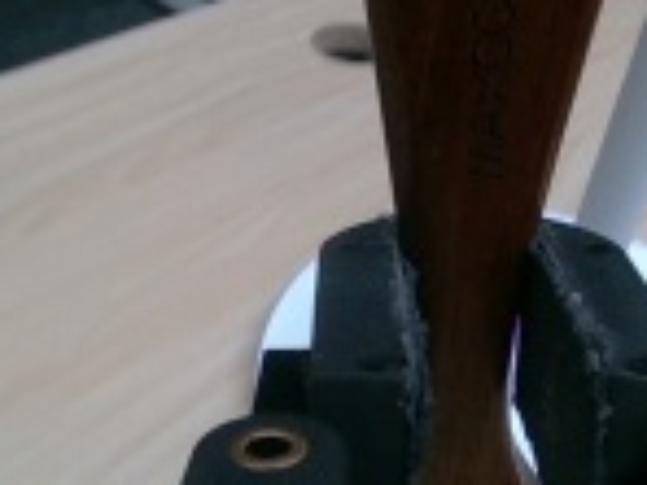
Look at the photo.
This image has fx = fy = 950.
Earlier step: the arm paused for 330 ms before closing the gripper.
Query: Tell me how far into the scene pixel [465, 128] sits, measured from the camera. Answer in cm.
Result: 8.8
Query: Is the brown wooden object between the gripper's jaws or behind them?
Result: Between
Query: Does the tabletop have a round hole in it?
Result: Yes, near the top
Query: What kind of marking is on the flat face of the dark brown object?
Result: Engraved lettering
Query: Which is closest to the camera between the spot at [500, 45] and pixel [190, 233]?
Result: spot at [500, 45]
Query: Tell me how far into the scene pixel [172, 303] sits, measured from the camera. Answer in cm.
Result: 37.9
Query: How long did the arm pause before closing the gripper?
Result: 330 ms
